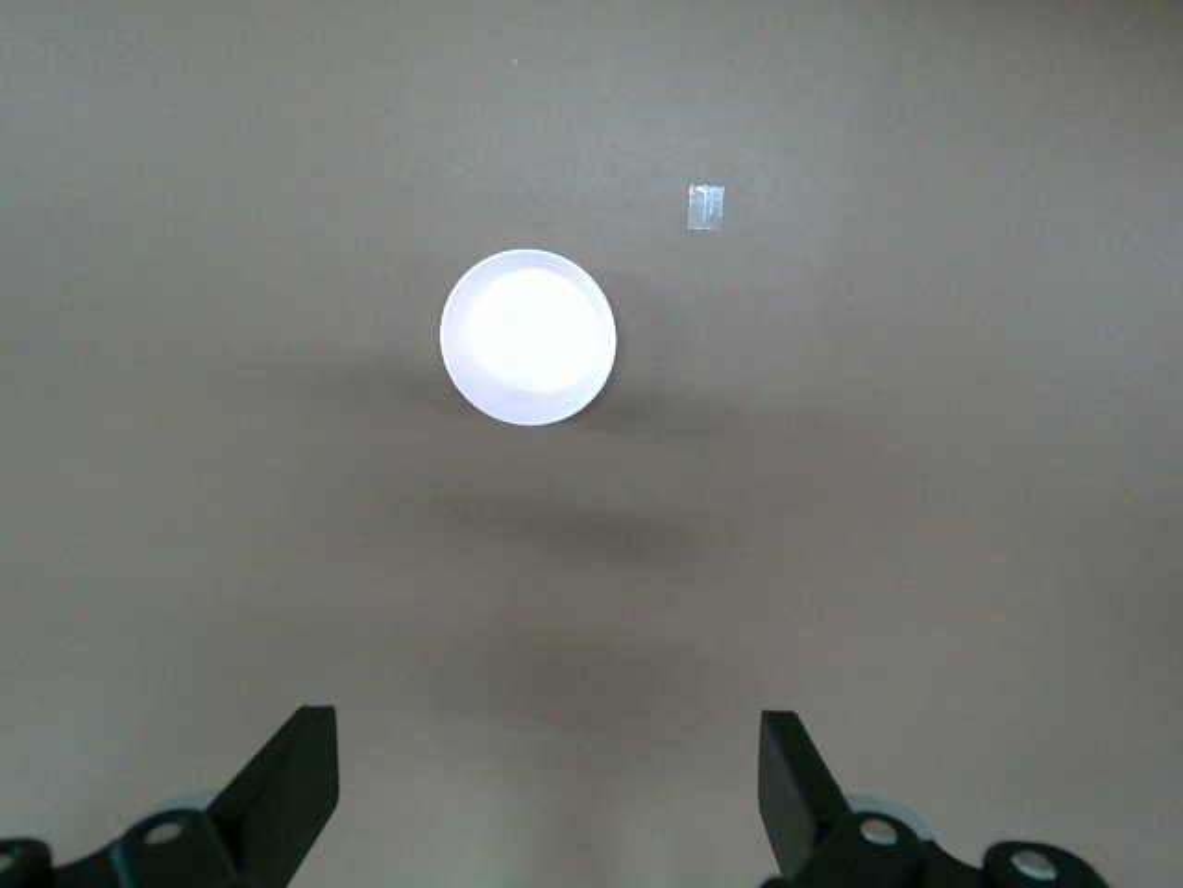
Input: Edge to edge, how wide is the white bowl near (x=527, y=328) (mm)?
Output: 123
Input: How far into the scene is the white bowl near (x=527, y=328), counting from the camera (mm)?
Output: 516
